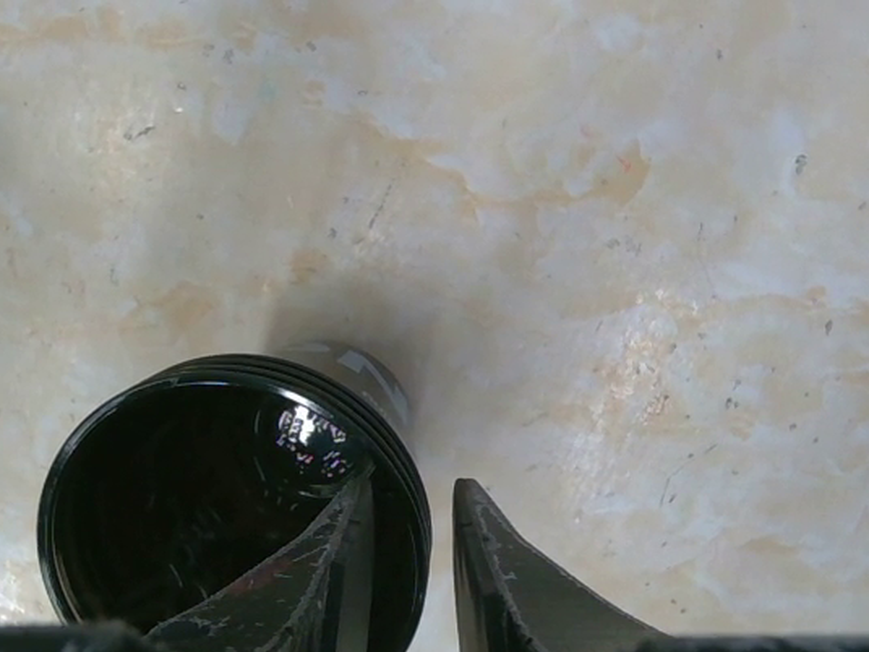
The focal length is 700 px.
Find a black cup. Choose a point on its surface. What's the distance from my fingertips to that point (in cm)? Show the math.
Where the fingertips would meet: at (413, 491), depth ≈ 14.9 cm
Black cup: at (209, 461), depth ≈ 20.5 cm
Forward = object depth − fingertip depth = 20.5 − 14.9 = 5.6 cm
Right of the fingertips ≈ -6.1 cm
Down from the fingertips ≈ -0.1 cm
Distance = √(forward² + right² + down²) = √(5.6² + (-6.1)² + (-0.1)²) = 8.3 cm
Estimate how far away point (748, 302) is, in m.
0.243
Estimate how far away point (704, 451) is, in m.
0.257
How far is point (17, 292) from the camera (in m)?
0.260
